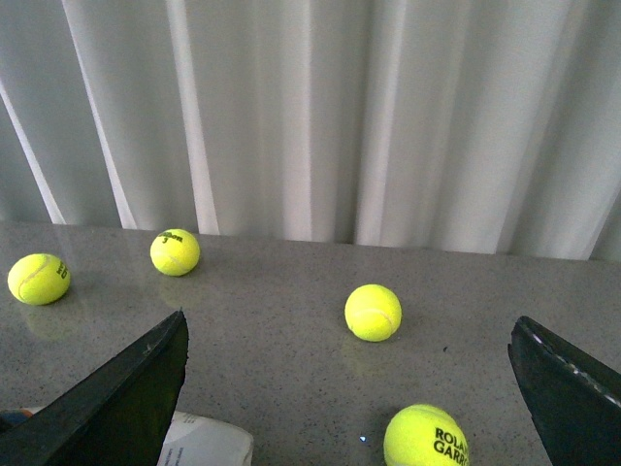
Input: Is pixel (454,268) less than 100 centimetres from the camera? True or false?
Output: True.
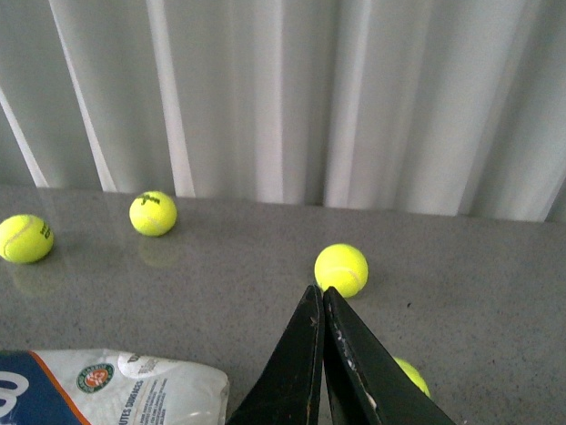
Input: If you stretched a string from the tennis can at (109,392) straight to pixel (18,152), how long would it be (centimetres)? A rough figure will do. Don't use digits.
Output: Fifty-nine centimetres.
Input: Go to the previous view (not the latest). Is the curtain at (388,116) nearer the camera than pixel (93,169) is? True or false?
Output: True.
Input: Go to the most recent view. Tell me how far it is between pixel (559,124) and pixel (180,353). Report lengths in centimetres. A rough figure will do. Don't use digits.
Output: Sixty-three centimetres.
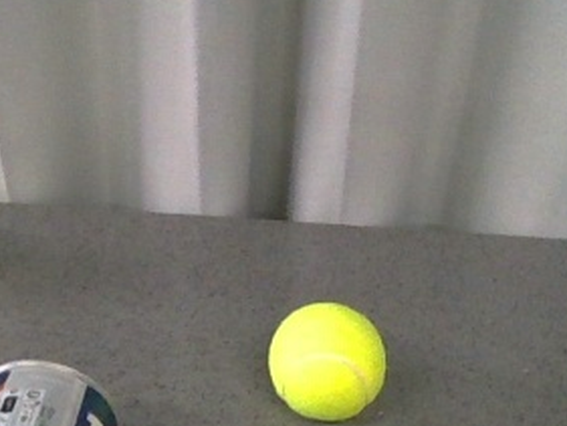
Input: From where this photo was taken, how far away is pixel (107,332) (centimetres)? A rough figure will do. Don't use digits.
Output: Fifty-four centimetres.
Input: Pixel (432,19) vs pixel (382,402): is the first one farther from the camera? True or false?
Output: True.
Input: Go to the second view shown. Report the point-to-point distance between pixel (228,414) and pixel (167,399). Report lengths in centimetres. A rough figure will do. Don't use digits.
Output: Eight centimetres.
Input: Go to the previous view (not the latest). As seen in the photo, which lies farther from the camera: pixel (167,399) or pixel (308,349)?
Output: Pixel (167,399).
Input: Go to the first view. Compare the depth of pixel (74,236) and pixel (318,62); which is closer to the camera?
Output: Pixel (318,62).
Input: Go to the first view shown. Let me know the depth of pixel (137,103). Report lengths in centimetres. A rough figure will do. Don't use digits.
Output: Fifty-nine centimetres.
